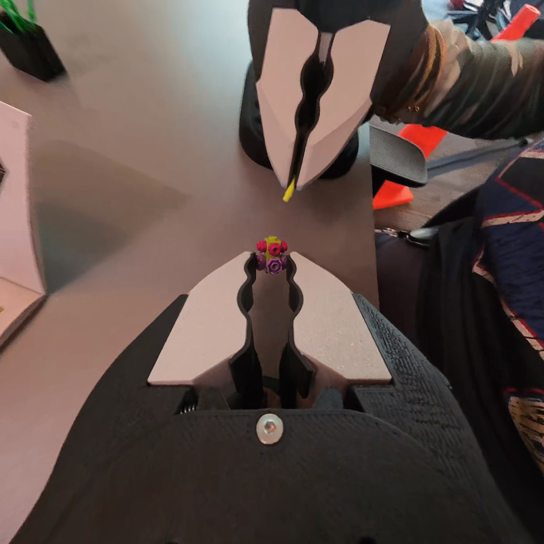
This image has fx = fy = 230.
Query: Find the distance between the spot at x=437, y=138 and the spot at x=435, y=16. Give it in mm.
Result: The spot at x=437, y=138 and the spot at x=435, y=16 are 2650 millimeters apart.
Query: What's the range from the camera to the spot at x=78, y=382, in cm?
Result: The range from the camera to the spot at x=78, y=382 is 13.1 centimeters.
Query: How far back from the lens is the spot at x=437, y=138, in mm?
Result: From where the picture was taken, the spot at x=437, y=138 is about 942 millimeters away.
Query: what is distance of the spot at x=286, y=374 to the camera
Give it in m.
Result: Looking through the camera, the spot at x=286, y=374 is about 0.152 meters away.
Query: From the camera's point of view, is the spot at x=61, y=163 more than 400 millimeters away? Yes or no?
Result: No
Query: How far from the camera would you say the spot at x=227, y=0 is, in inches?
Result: In this image, the depth of the spot at x=227, y=0 is roughly 13.1 inches.
